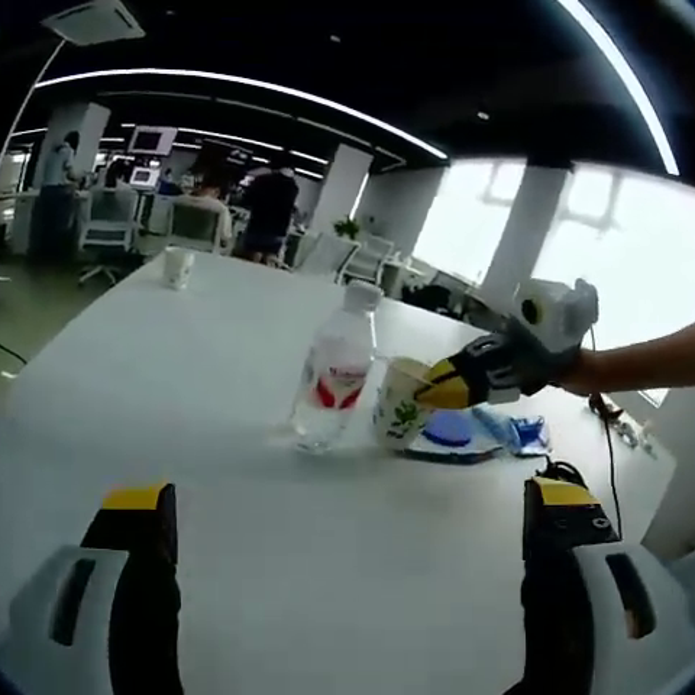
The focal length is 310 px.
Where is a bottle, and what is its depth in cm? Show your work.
Position in the image: (342, 354)
Edge pixels: (307, 356), (366, 377)
Size in pixels = sqrt((366 - 307)^2 + (377 - 356)^2) = 63 px
Actual size: about 5.6 cm
Depth = focal length * actual size / size in pixels = 310 * 5.6 / 63 = 27.6 cm
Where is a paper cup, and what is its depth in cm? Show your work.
Position in the image: (400, 419)
Edge pixels: (378, 398), (433, 412)
Size in pixels = sqrt((433 - 378)^2 + (412 - 398)^2) = 57 px
Actual size: about 5.9 cm
Depth = focal length * actual size / size in pixels = 310 * 5.9 / 57 = 32.1 cm
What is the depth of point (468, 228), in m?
3.479
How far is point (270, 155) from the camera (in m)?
4.860
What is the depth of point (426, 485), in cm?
31.2
